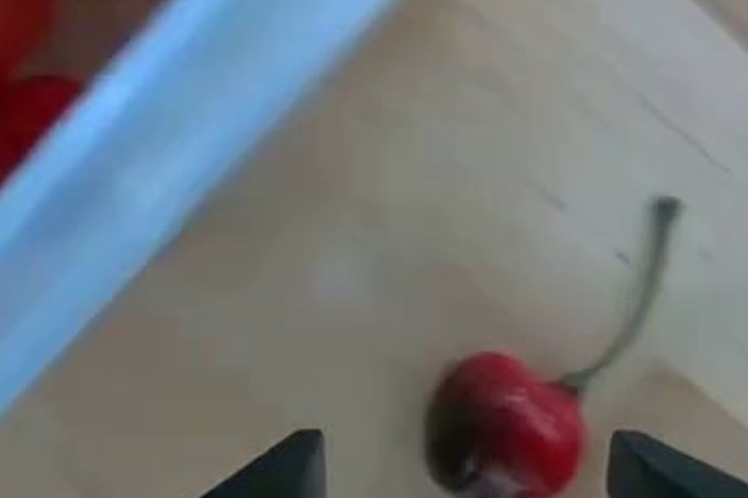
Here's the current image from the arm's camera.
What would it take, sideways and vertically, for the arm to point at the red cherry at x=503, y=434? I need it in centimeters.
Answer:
Right 0 cm, then up 1 cm
